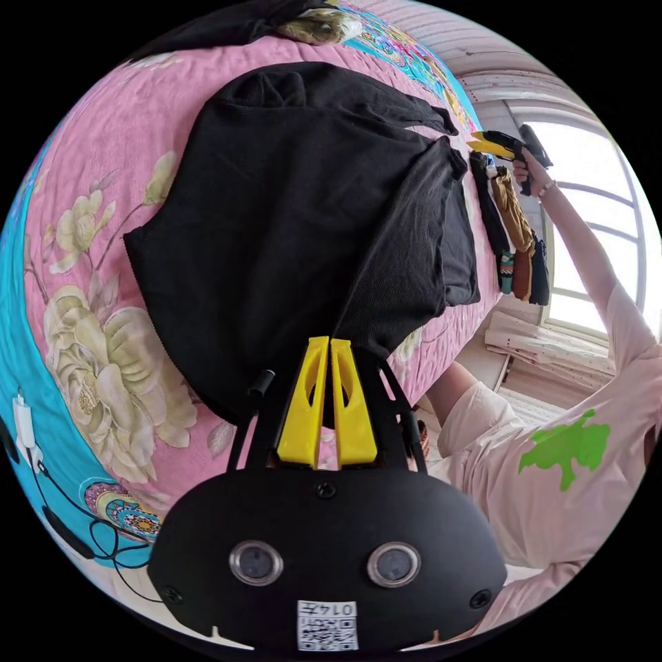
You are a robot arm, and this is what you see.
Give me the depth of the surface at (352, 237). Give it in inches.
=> 8.9
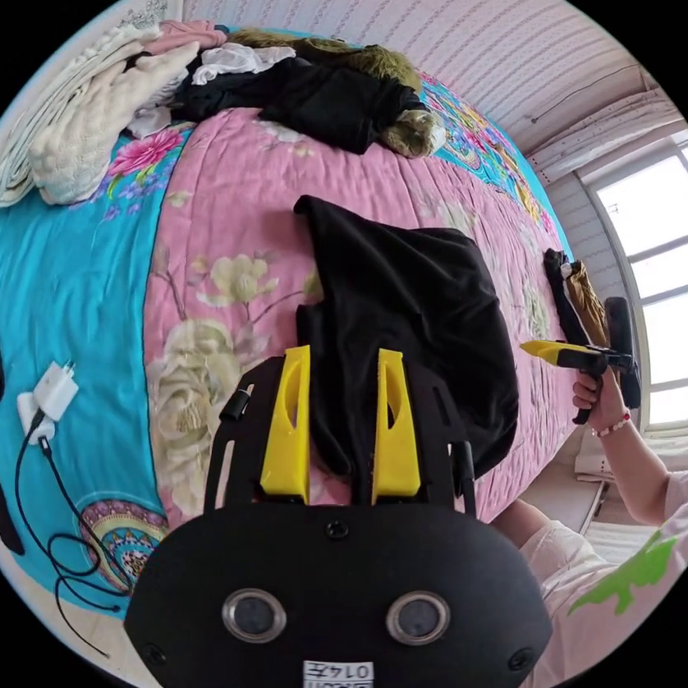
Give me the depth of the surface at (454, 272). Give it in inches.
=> 13.3
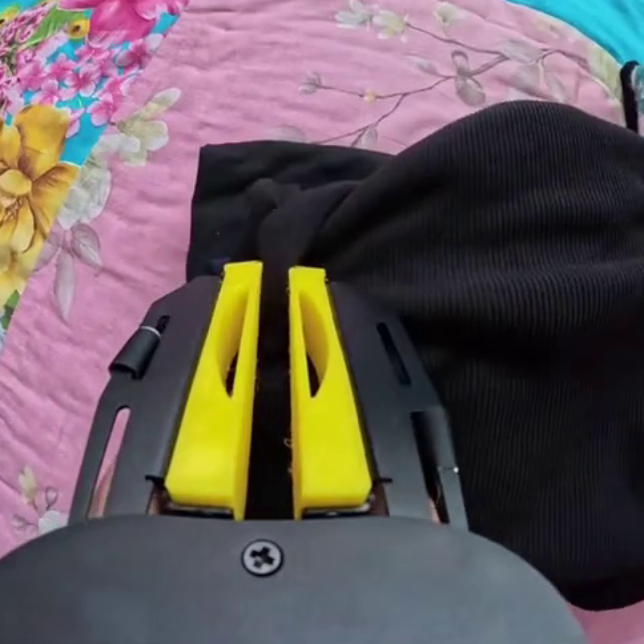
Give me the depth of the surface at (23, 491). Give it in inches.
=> 10.0
